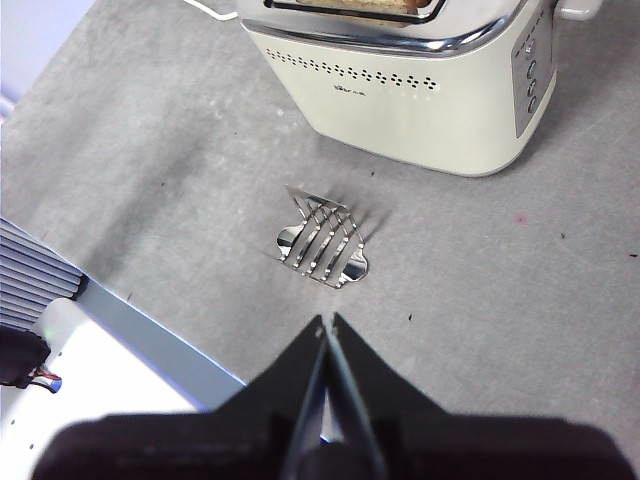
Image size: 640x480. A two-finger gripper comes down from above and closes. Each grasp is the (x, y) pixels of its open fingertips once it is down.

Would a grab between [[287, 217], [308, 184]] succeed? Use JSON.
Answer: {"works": true}

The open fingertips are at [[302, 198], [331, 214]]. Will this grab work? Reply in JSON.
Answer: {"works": false, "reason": "too_narrow"}

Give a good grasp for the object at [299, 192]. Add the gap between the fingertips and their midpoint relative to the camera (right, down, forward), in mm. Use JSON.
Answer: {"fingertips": [[301, 224], [332, 188]], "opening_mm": 52, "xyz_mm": [-12, -34, 479]}

